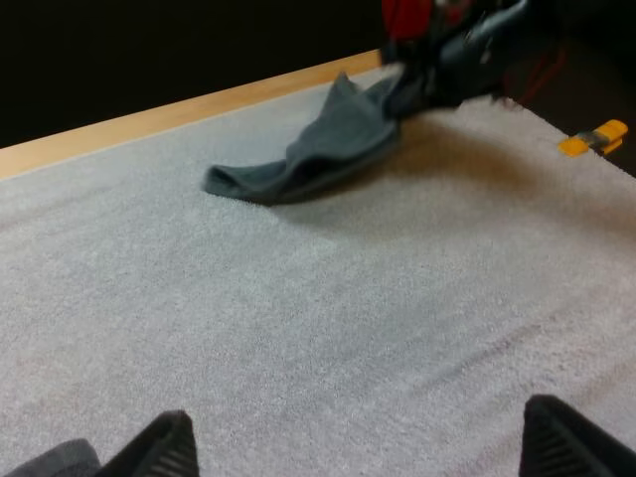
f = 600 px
How far does the camera sit from the orange clamp at (593, 137), in centimeters? A rough figure will do.

around 69 cm

Let me know the depth of the crumpled towel at (308, 153). Answer in centimeters. A rough figure will do.

around 56 cm

From this vantage point, how far off is pixel (78, 279), in centimeters? A rough figure will do.

around 47 cm

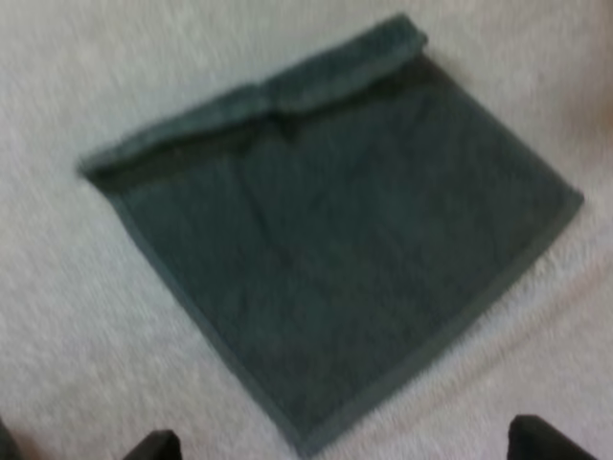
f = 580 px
How far does the camera sit from the towel at (335, 249), in centimeters? A rough figure will do.

around 36 cm

Let me know the depth of pixel (262, 122). Answer in centimeters. A rough figure will do.

around 38 cm

From this vantage point, how far off is pixel (163, 185), in centimeters? A rough figure will do.

around 35 cm

